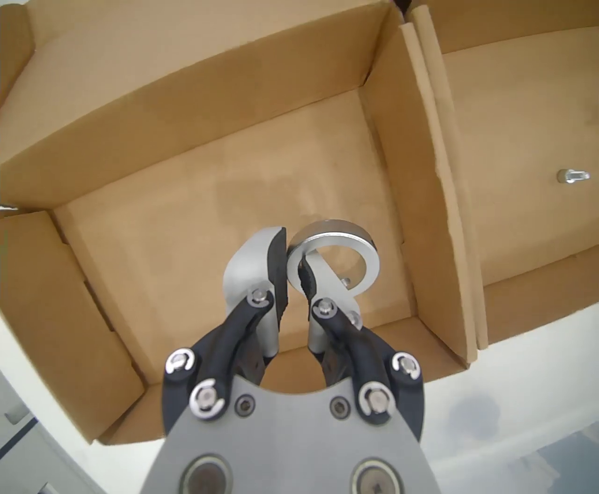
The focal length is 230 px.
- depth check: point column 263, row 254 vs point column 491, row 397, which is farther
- point column 491, row 397
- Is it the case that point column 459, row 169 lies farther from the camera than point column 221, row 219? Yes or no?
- no
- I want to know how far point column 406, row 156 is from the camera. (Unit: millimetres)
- 143 mm
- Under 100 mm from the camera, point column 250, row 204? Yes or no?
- no
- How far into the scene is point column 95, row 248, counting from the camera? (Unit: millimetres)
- 200 mm
